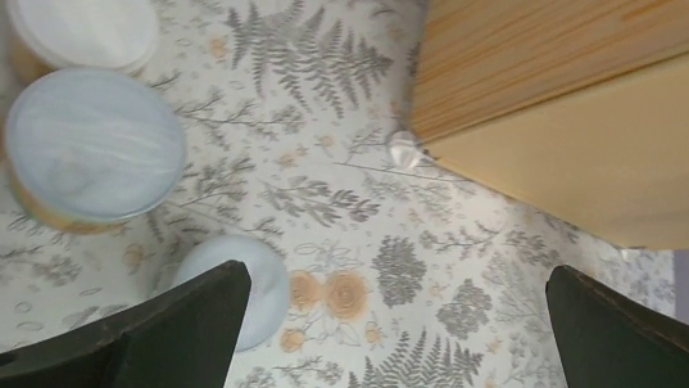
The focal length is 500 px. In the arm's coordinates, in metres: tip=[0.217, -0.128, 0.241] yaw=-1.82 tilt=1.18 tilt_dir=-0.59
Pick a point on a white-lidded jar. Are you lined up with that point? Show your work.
White-lidded jar: pixel (77, 12)
Going straight down, the gripper lands at: (174, 293)
Offset right in the picture ≈ -0.076 m
Offset up in the picture ≈ 0.136 m
Picture right, in the arm's axes = (cos(yaw), sin(yaw)) = (cos(-1.82), sin(-1.82)) = (-0.247, -0.969)
Picture up, in the arm's axes = (-sin(yaw), cos(yaw)) = (0.969, -0.247)
Move = offset right · picture right + offset up · picture up = -0.076 · (-0.247, -0.969) + 0.136 · (0.969, -0.247) = (0.151, 0.040) m
New position = tip + move = (0.217, -0.128) + (0.151, 0.040) = (0.368, -0.088) m
Length of the move = √(0.151² + 0.040²) = 0.156 m
Lined up (within 0.02 m)? 0.156 ≥ 0.02, so no
